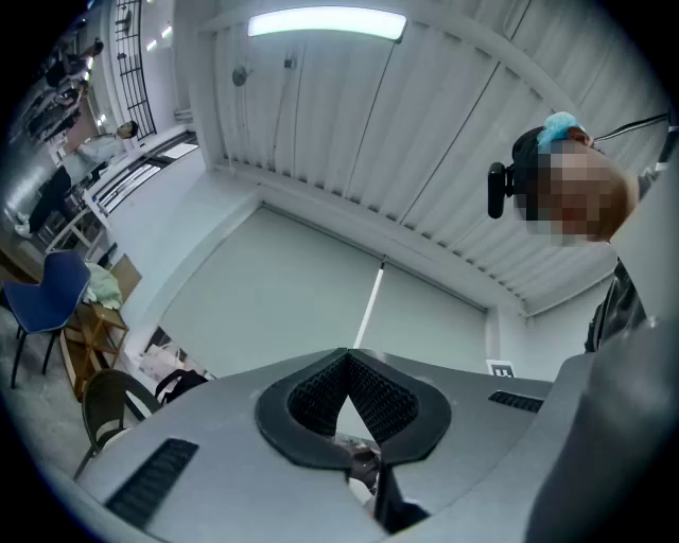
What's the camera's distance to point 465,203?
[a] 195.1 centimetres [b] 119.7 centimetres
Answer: [b] 119.7 centimetres
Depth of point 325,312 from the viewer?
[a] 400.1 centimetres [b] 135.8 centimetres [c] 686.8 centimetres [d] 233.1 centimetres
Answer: [b] 135.8 centimetres
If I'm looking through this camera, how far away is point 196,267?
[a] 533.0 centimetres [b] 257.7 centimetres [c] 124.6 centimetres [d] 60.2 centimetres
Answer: [c] 124.6 centimetres
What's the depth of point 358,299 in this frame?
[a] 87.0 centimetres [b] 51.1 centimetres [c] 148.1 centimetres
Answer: [c] 148.1 centimetres
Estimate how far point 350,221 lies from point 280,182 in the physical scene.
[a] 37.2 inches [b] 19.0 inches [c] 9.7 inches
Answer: [a] 37.2 inches
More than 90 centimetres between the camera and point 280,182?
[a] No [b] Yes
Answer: [b] Yes
